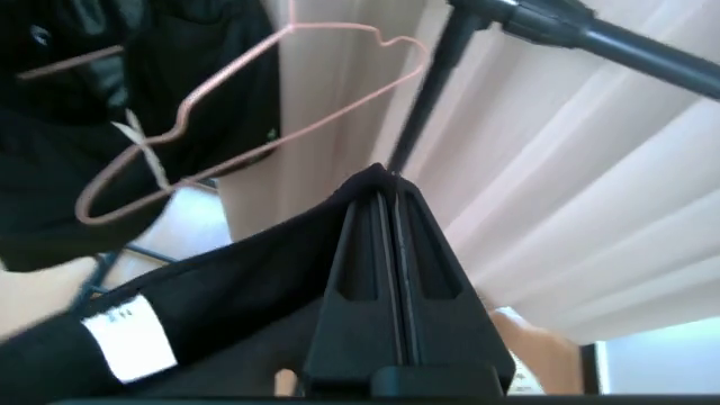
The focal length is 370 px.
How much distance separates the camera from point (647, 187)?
654 millimetres

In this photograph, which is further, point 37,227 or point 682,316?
point 682,316

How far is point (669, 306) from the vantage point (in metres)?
0.97

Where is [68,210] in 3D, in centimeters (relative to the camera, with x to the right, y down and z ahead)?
(-40.8, 1.4, 51.1)

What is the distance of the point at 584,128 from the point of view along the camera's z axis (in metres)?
0.60

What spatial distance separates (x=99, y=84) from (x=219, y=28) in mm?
179

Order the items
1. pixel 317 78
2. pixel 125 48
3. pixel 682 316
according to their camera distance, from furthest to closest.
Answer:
pixel 682 316
pixel 317 78
pixel 125 48

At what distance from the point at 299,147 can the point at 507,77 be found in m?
0.47

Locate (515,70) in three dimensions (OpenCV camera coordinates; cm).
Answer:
(24.1, -19.9, 54.9)

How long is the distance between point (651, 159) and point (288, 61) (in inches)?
25.24

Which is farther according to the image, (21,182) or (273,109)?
(273,109)

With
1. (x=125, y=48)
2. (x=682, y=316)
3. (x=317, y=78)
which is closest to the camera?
(x=125, y=48)

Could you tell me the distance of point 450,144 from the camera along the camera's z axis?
0.72 m

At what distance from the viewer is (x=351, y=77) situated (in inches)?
24.46

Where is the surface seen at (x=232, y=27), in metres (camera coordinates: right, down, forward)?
(-0.184, -0.259, 0.540)

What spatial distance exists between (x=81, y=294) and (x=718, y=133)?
155.0cm

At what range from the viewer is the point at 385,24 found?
52.3 cm

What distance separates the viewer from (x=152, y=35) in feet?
1.58

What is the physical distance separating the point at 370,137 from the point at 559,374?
1132 mm

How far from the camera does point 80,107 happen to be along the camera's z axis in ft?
1.53

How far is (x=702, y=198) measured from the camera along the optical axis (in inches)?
24.79

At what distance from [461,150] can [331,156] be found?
29.3cm

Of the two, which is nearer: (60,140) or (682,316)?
(60,140)
